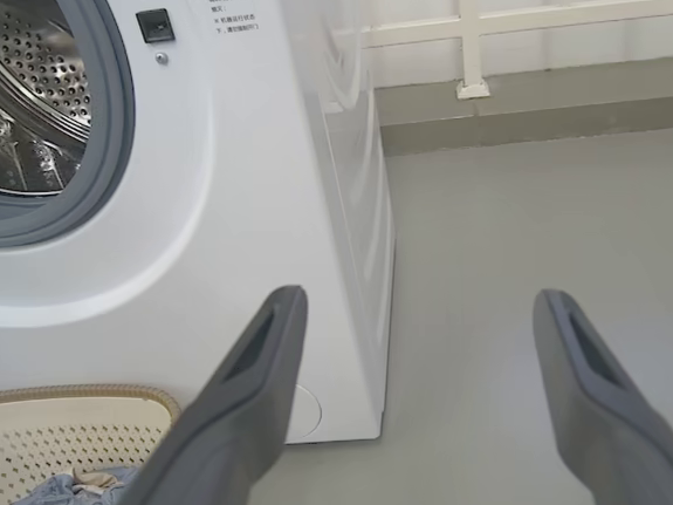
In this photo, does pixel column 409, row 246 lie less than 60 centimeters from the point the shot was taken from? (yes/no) no
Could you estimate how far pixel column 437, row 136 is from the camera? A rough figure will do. 115 centimeters
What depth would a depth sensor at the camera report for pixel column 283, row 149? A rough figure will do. 42 centimeters
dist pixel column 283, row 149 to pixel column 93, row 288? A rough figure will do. 24 centimeters
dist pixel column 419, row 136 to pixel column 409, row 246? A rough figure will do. 33 centimeters
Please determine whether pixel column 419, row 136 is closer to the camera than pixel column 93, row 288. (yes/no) no
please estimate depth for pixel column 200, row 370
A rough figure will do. 57 centimeters
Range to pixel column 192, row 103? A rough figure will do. 43 centimeters
